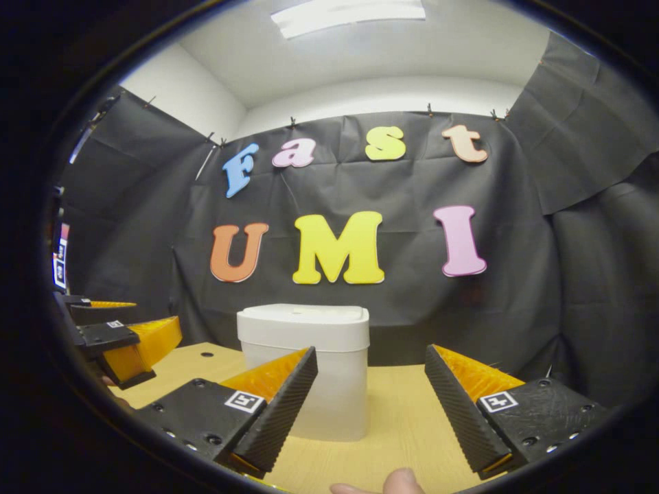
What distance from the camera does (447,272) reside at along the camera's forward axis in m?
0.65

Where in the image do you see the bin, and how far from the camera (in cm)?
(340, 384), 25.6 cm

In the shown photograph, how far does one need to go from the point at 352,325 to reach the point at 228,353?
756mm

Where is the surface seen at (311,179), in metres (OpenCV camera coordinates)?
(-0.088, -0.340, 0.931)

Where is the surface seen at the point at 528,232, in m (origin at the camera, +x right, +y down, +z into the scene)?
(0.732, -0.072, 0.557)

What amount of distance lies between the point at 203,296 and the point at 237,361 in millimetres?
430

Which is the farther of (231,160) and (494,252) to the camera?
(231,160)

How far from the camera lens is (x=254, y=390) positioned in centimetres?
8.6

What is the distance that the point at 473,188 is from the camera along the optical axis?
26.79 inches

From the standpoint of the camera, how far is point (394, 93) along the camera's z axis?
119.1 centimetres

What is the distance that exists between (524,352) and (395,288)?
1.993 ft

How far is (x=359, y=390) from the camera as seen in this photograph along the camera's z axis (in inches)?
10.36

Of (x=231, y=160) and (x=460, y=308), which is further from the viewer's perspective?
(x=231, y=160)

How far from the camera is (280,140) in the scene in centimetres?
109.2

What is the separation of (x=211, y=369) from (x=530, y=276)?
1.20 meters

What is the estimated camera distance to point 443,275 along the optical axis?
65.5 centimetres

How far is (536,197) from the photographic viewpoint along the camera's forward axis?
54.9cm

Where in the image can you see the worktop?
(398, 425)

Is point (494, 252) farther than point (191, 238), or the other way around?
point (191, 238)
